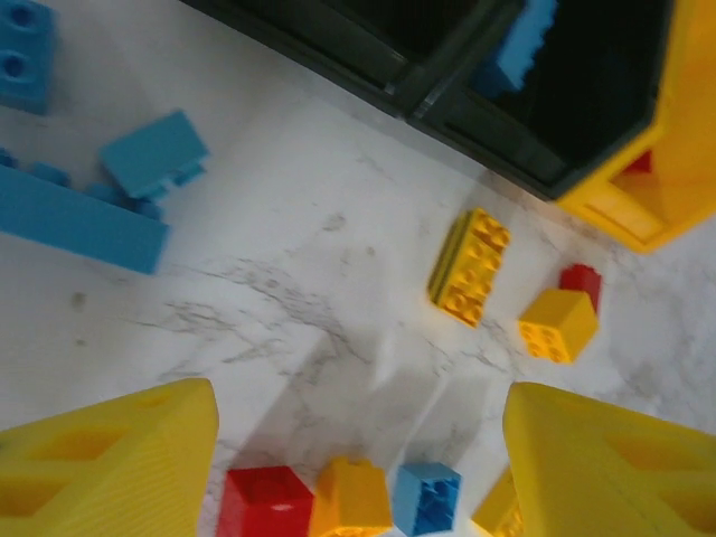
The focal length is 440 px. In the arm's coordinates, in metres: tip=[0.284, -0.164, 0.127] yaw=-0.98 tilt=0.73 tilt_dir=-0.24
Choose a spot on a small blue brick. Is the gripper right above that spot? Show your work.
Small blue brick: pixel (162, 156)
Where the gripper would land: (216, 321)
Gap right in the picture ≈ -0.026 m
Gap up in the picture ≈ 0.065 m
Picture right, in the arm's axes = (cos(yaw), sin(yaw)) = (cos(-0.98), sin(-0.98)) = (0.557, -0.830)
Picture up, in the arm's axes = (-sin(yaw), cos(yaw)) = (0.830, 0.557)
Move = gap right * picture right + gap up * picture up = -0.026 * (0.557, -0.830) + 0.065 * (0.830, 0.557) = (0.039, 0.058) m
Goal = tip + move = (0.284, -0.164) + (0.039, 0.058) = (0.323, -0.106) m
Distance to move = sqrt(0.039^2 + 0.058^2) = 0.070 m
Lined up (within 0.02 m)? 0.070 >= 0.02, so no
